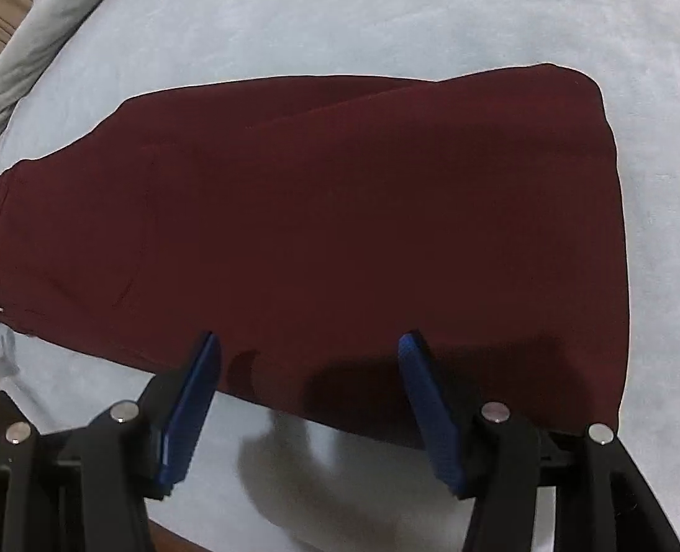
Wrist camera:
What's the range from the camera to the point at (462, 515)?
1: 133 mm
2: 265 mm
1: 133 mm
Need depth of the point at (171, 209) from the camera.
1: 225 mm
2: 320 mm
1: 225 mm
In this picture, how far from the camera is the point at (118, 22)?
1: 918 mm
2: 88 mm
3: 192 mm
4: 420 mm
4: 420 mm
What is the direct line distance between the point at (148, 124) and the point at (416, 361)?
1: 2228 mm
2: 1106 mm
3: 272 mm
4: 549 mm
3: 272 mm
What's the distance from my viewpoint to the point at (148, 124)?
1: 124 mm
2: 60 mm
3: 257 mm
3: 257 mm
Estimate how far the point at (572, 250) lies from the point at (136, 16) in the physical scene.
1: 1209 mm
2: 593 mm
2: 593 mm
